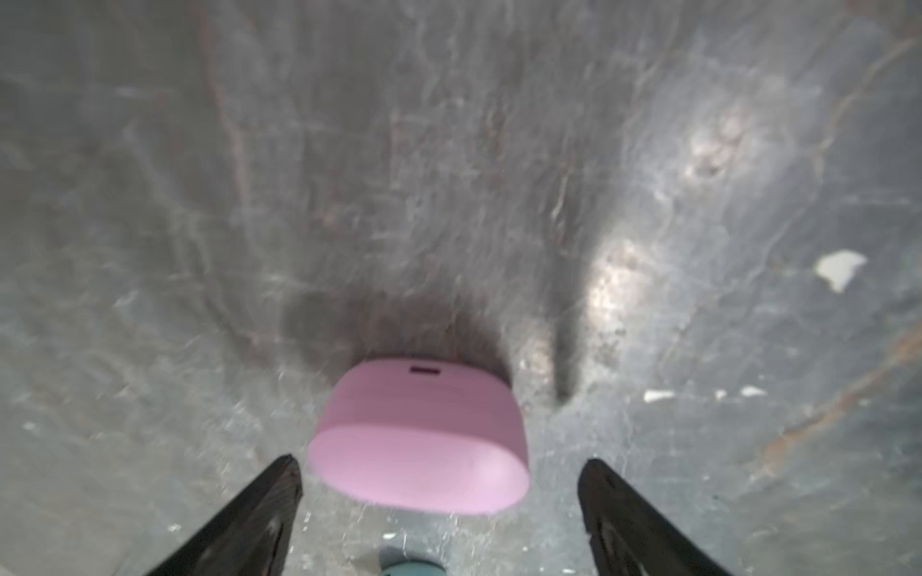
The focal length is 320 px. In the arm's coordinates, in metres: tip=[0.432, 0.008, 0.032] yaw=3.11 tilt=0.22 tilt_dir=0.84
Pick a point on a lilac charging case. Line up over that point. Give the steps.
Lilac charging case: pixel (418, 442)
Where the gripper would land: (437, 473)
Gap right in the image ≈ -0.004 m
Gap up in the image ≈ 0.022 m
Image right, in the arm's axes = (cos(yaw), sin(yaw)) = (cos(3.11), sin(3.11)) = (-1.000, 0.032)
Image up, in the arm's axes = (-sin(yaw), cos(yaw)) = (-0.032, -1.000)
Move = gap right · image right + gap up · image up = -0.004 · (-1.000, 0.032) + 0.022 · (-0.032, -1.000) = (0.003, -0.022) m
Target = tip + move = (0.432, 0.008) + (0.003, -0.022) = (0.435, -0.014) m
Distance to move = √(0.003² + (-0.022)²) = 0.022 m
Already lined up (within 0.02 m)? 0.022 ≥ 0.02, so no
